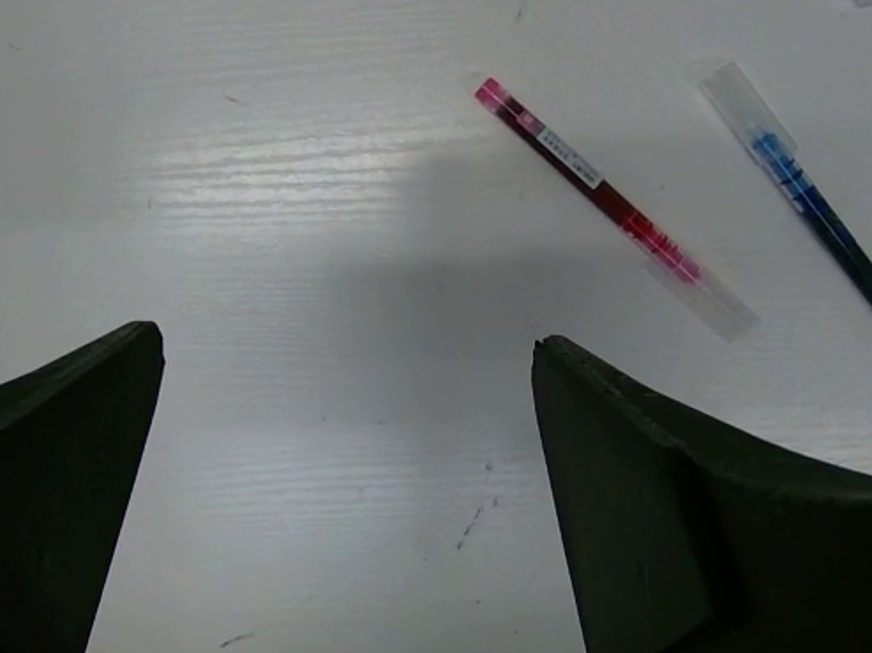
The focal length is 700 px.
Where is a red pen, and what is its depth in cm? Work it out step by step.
Pixel: (694, 285)
Endpoints: (482, 87), (742, 328)
Apparent size = √((742 - 482)² + (328 - 87)²) = 355 px
Real size ≈ 14.1 cm
Distance = focal length × real size / apparent size = 700 × 14.1 / 355 = 27.8 cm
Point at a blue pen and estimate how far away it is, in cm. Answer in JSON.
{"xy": [726, 87], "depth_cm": 26.4}
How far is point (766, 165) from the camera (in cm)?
26.4
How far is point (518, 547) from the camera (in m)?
0.29
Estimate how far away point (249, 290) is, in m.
0.29
